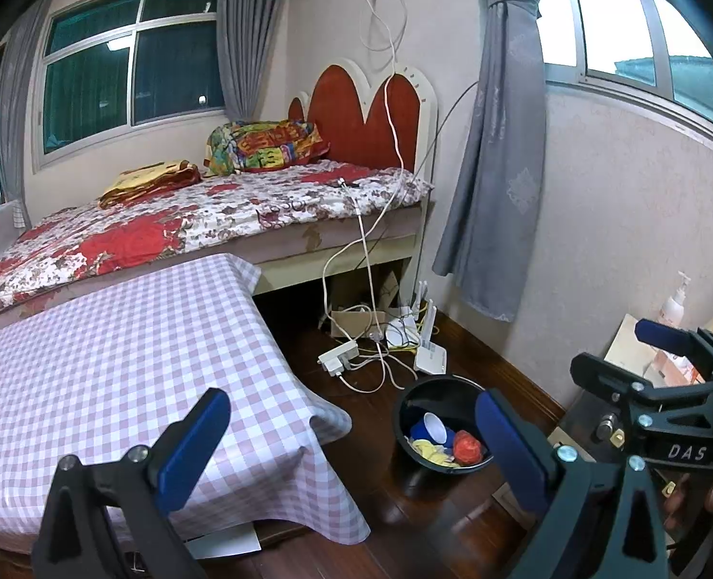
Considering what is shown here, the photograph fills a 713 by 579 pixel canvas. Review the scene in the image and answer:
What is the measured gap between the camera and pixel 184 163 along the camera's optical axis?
1057mm

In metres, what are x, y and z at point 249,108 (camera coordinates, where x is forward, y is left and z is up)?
(1.777, 0.779, 1.360)

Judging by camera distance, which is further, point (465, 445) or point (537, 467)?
point (465, 445)

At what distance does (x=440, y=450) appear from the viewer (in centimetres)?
56.1

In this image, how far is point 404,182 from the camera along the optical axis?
0.94 metres

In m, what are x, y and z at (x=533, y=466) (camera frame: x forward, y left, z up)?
(0.062, -0.051, -0.050)

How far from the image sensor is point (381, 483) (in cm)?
59.9

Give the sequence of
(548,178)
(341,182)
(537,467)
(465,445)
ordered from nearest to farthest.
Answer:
1. (537,467)
2. (465,445)
3. (548,178)
4. (341,182)

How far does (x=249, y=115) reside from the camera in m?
1.81

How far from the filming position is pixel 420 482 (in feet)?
1.95

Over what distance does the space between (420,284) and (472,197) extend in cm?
48.0

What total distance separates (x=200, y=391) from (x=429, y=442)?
1.623 ft

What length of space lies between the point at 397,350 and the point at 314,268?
0.41 meters

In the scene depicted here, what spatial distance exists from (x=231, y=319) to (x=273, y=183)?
2.531 ft

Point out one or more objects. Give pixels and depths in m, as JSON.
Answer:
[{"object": "blue cup", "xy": [432, 428], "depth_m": 0.630}, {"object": "power strip", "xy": [338, 357], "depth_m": 0.922}, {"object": "white router", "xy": [431, 358], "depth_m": 0.945}, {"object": "pink checked cloth", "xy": [118, 354], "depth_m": 0.340}, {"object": "red crumpled wad", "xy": [469, 446], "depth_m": 0.462}, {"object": "black bin", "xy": [409, 402], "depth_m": 0.593}]

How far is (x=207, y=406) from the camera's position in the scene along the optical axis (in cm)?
8.8

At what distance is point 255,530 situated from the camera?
40.6 centimetres

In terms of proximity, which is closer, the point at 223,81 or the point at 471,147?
the point at 471,147
